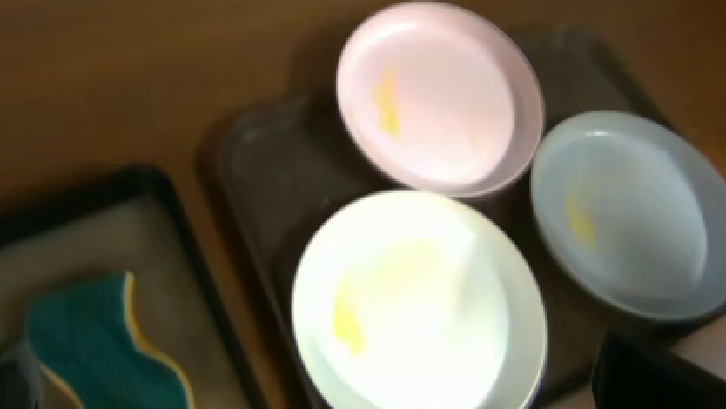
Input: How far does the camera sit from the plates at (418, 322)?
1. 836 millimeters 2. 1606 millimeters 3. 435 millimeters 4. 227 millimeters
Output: 3. 435 millimeters
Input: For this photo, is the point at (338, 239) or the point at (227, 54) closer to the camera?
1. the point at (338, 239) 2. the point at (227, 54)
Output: 1. the point at (338, 239)
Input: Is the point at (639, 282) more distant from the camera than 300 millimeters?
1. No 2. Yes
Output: 2. Yes
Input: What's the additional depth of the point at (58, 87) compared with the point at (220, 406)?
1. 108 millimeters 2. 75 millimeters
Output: 2. 75 millimeters
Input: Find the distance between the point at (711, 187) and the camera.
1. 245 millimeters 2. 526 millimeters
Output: 2. 526 millimeters
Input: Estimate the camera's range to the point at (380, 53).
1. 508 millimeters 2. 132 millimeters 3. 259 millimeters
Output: 1. 508 millimeters
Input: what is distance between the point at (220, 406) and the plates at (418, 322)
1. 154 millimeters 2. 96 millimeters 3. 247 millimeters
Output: 1. 154 millimeters
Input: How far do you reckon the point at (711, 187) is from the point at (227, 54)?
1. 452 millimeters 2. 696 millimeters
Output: 1. 452 millimeters
